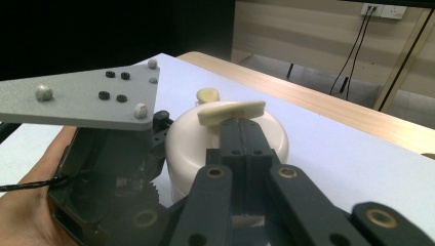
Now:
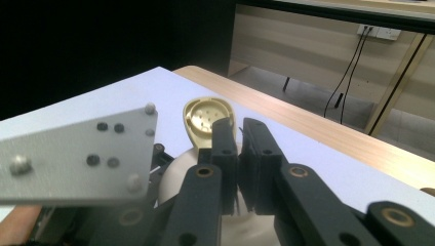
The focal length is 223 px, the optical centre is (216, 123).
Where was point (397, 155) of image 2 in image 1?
[399, 125]
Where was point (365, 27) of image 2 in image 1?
[369, 7]
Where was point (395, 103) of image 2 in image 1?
[401, 83]
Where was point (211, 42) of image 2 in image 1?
[213, 31]
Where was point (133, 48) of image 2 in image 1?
[136, 39]
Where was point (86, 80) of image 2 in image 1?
hidden
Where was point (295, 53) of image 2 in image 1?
[298, 39]
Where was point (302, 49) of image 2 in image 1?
[304, 34]
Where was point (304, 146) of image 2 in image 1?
[306, 119]
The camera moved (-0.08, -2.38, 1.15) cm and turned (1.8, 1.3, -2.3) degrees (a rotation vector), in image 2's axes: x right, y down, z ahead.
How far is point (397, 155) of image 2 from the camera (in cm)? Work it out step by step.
Match in image 1: (399, 125)
Lens distortion: small
Corrected for the turn = (399, 125) rotated by (-1.8, -1.3, 2.3) degrees = (391, 139)
Parallax in y = 139 - 155 = -16 px
Pixels from centre = 139 - 123 = 16 px
Depth = (focal length × move down - pixels from centre × move ahead) / parallax = (223 × (-2.38) - 16 × 1.15) / (-16) = (-530.74 - 18.4) / (-16) = -549.14 / (-16) = 34.3 cm
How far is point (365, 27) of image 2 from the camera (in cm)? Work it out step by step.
Match in image 1: (369, 7)
Lens distortion: small
Corrected for the turn = (369, 7) rotated by (-1.8, -1.3, 2.3) degrees = (364, 23)
Parallax in y = 23 - 27 = -4 px, too small to triangulate
Depth by eye ≈ 109.8 cm
